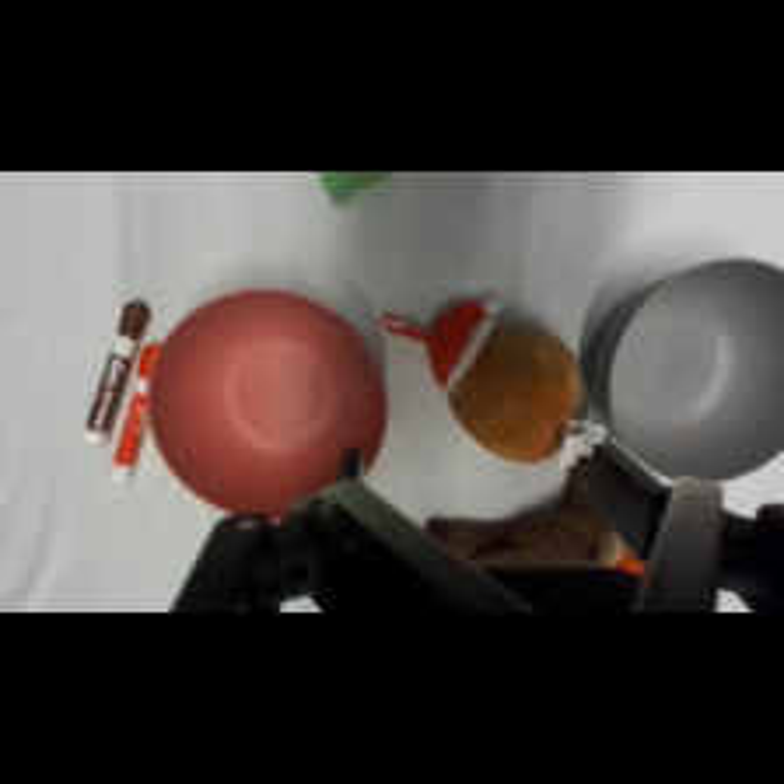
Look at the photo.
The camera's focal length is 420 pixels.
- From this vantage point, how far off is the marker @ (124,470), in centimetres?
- ~36.2 centimetres.
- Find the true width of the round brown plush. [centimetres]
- ~8.2 centimetres.
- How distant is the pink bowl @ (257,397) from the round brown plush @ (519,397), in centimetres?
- ~21.7 centimetres.
